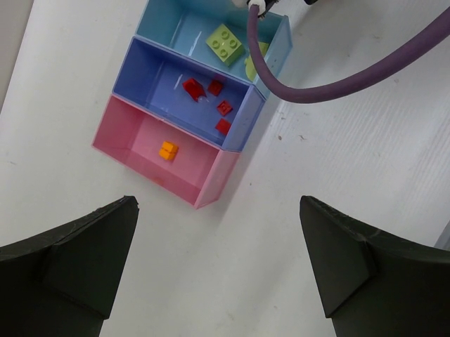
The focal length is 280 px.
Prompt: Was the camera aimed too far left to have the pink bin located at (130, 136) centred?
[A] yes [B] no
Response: [B]

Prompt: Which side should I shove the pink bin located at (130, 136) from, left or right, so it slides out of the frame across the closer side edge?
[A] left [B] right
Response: [B]

